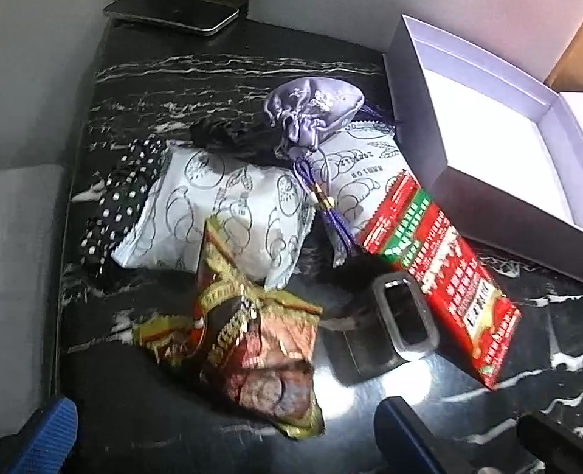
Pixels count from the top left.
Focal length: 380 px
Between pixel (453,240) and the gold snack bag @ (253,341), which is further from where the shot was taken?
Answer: pixel (453,240)
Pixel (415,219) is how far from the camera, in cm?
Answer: 23.2
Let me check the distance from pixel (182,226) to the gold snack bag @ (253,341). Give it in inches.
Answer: 2.9
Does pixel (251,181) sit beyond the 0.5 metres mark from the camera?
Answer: nope
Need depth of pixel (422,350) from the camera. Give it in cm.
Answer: 18.4
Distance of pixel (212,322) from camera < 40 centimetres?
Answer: yep
